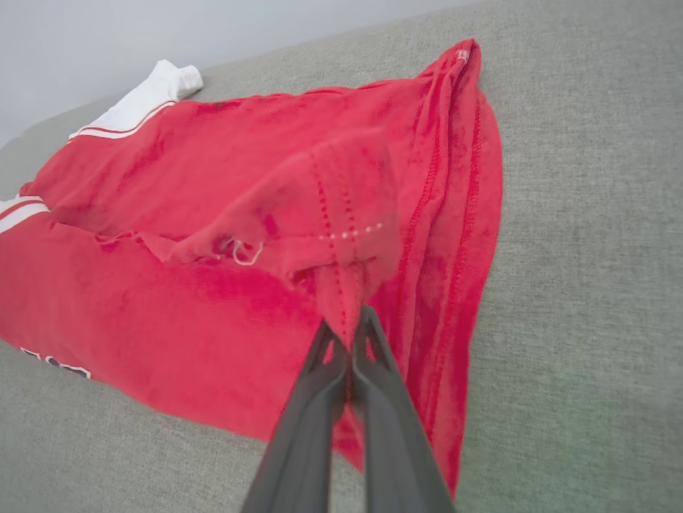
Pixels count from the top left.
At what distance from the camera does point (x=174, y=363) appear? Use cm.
18.8
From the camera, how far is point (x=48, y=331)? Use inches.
8.5
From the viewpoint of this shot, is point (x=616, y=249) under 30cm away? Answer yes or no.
Yes.
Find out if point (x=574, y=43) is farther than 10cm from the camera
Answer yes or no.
Yes.
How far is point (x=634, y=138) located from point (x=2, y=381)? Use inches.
17.5
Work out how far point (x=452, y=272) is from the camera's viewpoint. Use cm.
16.6
